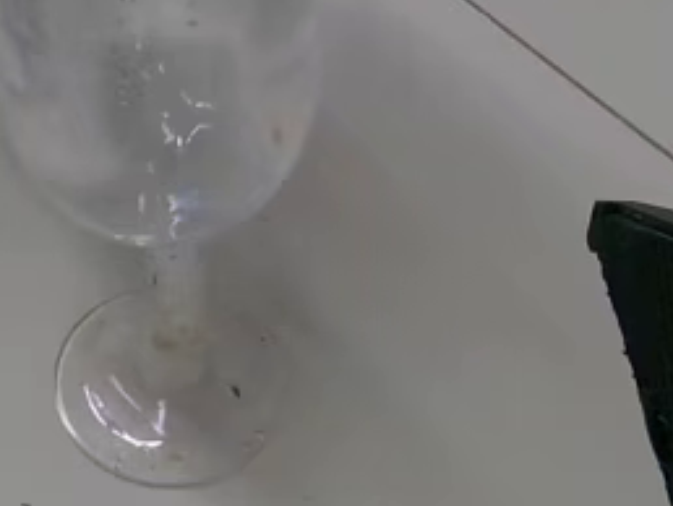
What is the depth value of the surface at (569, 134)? approximately 15.6 inches
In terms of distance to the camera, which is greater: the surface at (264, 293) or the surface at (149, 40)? the surface at (264, 293)
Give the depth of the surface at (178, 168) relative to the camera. approximately 7.7 inches
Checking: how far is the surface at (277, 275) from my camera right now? approximately 13.1 inches
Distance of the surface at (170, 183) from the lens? approximately 7.8 inches
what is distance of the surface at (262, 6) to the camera approximately 7.0 inches
